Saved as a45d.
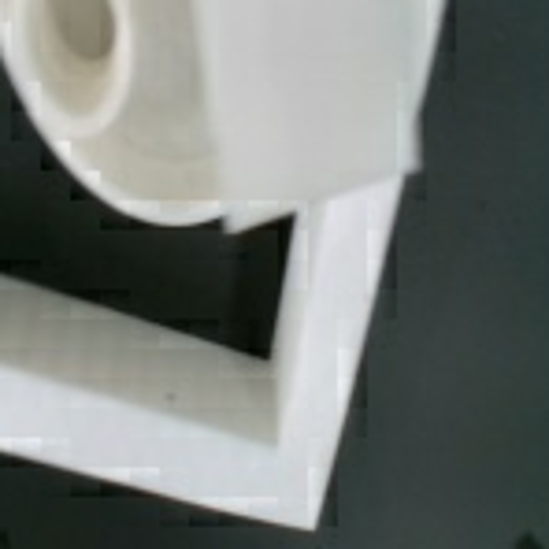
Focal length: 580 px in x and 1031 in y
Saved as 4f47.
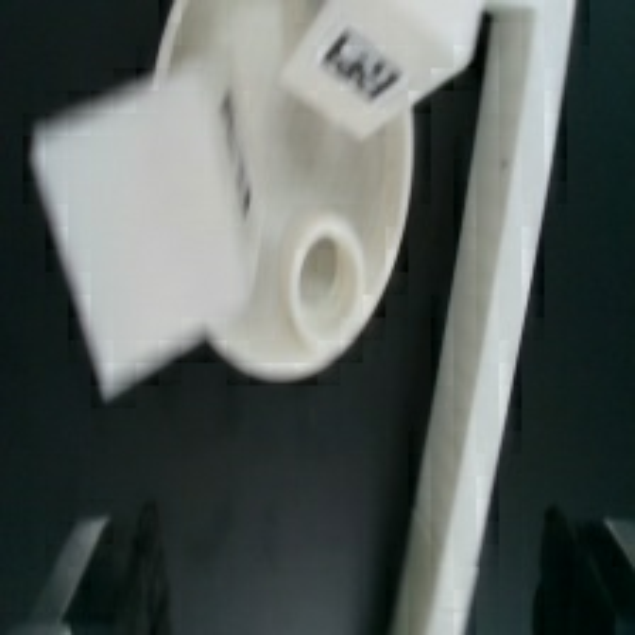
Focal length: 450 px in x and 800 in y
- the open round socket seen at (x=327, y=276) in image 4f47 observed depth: 204 millimetres
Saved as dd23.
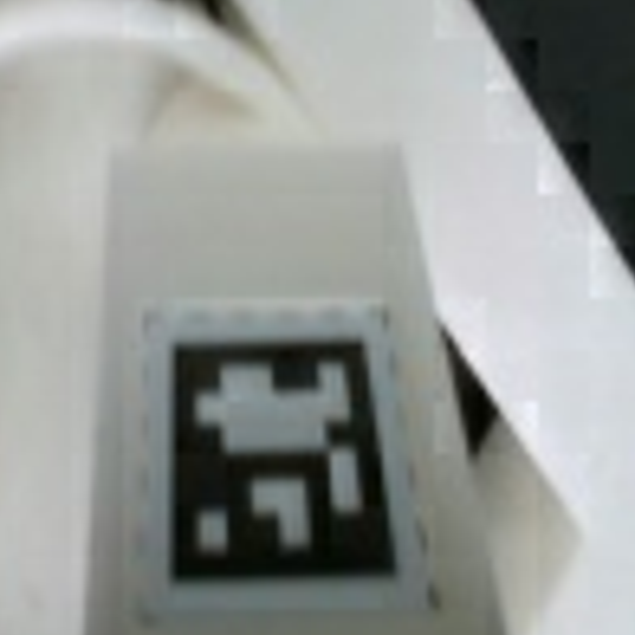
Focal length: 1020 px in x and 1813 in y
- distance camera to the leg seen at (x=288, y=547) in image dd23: 83 millimetres
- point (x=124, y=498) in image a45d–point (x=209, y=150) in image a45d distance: 110 millimetres
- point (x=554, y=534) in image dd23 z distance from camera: 164 millimetres
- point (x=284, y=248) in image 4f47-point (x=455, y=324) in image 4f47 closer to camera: point (x=284, y=248) in image 4f47
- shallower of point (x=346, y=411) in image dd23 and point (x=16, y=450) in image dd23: point (x=346, y=411) in image dd23
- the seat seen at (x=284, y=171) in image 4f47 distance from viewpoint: 195 millimetres
